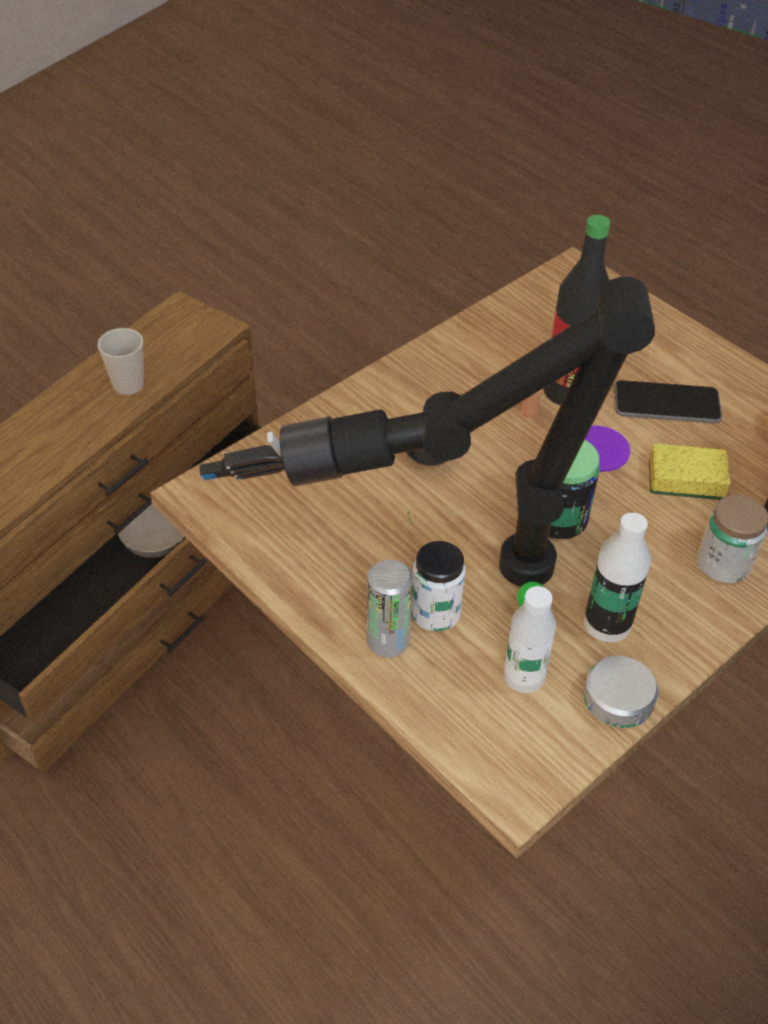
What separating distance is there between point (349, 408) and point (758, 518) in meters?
0.609

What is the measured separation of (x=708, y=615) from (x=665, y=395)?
405 mm

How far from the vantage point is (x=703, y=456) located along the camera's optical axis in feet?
5.425

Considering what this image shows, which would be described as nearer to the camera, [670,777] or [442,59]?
[670,777]

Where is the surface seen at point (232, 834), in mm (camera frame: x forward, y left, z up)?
(2292, 293, -624)

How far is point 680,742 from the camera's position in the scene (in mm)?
2445

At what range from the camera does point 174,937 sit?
2.155m

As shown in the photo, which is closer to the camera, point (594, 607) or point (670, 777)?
point (594, 607)

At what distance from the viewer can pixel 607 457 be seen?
5.555 feet

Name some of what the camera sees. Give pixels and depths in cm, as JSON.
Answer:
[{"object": "can", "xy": [620, 691], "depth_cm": 139.2}]

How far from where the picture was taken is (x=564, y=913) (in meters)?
2.198

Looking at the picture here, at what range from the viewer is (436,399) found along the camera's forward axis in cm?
138.9

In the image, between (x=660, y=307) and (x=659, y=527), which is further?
(x=660, y=307)

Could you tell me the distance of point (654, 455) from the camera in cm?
165.4

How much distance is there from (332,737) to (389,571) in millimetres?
1136

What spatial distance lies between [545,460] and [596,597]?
0.186m

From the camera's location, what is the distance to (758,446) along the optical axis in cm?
171.9

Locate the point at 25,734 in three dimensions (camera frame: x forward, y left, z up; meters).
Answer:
(2.409, 0.729, -0.453)
